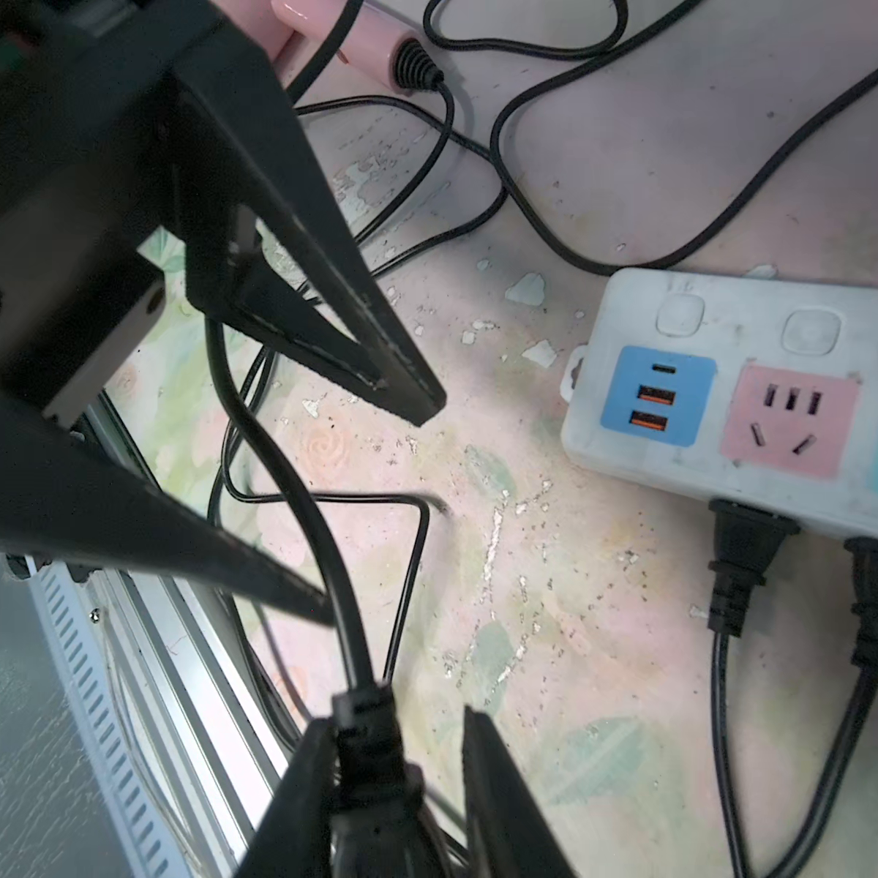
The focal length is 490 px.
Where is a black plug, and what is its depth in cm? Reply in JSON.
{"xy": [753, 532], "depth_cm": 17.8}
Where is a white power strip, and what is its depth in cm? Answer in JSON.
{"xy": [743, 385], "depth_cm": 18.2}
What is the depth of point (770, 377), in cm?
17.9
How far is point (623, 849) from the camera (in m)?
0.19
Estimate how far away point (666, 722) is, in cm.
19.5
